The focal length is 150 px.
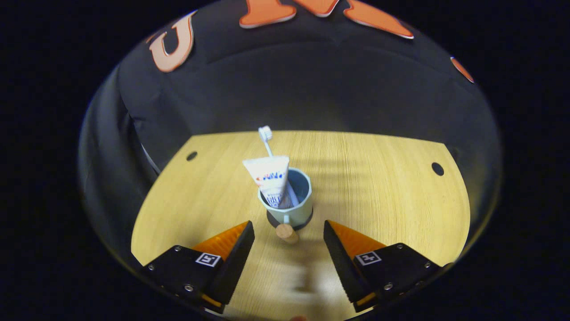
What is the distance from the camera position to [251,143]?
1.353 ft

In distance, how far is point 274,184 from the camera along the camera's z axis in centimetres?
14.5

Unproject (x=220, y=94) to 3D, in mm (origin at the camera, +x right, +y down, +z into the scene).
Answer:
(-168, -203, 297)

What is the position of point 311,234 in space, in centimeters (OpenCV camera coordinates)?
(4.6, 14.3, 22.4)

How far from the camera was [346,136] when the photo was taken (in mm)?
374

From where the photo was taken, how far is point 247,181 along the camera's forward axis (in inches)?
12.84

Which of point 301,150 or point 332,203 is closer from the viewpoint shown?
point 332,203

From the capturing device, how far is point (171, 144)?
489mm

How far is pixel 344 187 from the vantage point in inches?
10.91

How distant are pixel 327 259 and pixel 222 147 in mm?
439

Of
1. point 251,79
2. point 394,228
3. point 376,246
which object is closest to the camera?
point 376,246

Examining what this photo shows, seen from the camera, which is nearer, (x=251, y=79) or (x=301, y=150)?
(x=251, y=79)

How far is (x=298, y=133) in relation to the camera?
0.405 m

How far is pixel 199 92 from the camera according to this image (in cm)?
28.8

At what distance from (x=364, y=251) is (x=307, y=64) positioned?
1.049ft

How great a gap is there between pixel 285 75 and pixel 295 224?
318 mm

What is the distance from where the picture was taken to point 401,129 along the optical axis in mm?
300

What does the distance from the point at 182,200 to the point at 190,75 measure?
0.381 meters

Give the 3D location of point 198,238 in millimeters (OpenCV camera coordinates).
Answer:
(-196, 190, 235)

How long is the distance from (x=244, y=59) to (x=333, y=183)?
0.350m

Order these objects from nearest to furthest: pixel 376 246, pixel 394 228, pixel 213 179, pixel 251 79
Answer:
pixel 376 246
pixel 394 228
pixel 251 79
pixel 213 179

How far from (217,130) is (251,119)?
15.3 centimetres

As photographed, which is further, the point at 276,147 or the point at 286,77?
the point at 276,147
